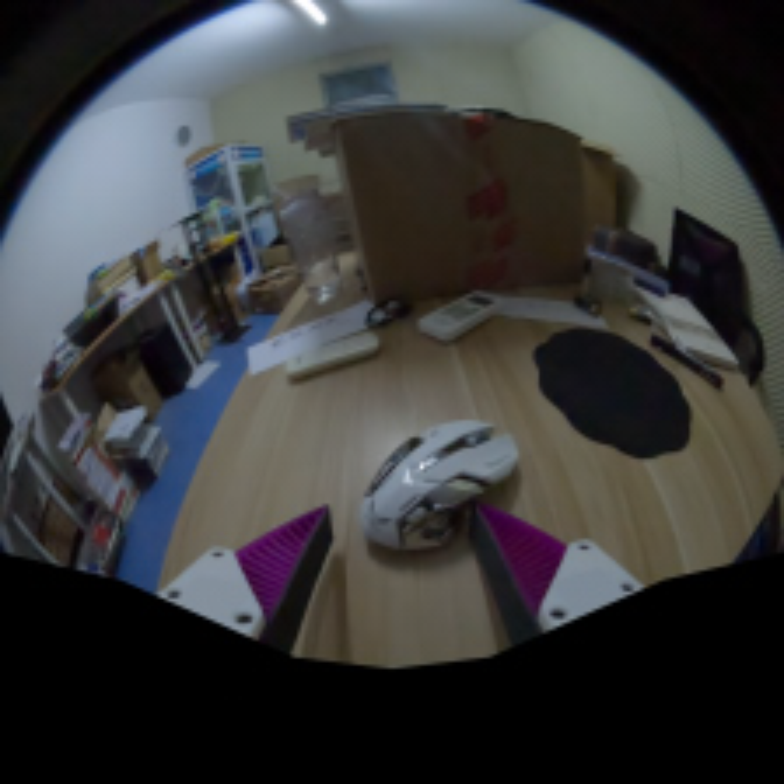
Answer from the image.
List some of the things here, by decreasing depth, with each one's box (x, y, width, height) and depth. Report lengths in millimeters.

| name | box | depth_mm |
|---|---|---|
| cardboard box | [262, 245, 32, 25] | 2798 |
| cardboard box | [248, 270, 53, 45] | 2459 |
| cardboard box | [136, 242, 28, 42] | 1557 |
| white paper sheet | [248, 301, 123, 73] | 425 |
| white paper sheet | [486, 294, 123, 35] | 412 |
| white remote control | [416, 294, 84, 49] | 388 |
| cardboard box | [332, 112, 274, 189] | 377 |
| white remote control | [287, 332, 91, 46] | 358 |
| black mouse pad | [536, 329, 154, 129] | 266 |
| white computer mouse | [360, 420, 158, 130] | 168 |

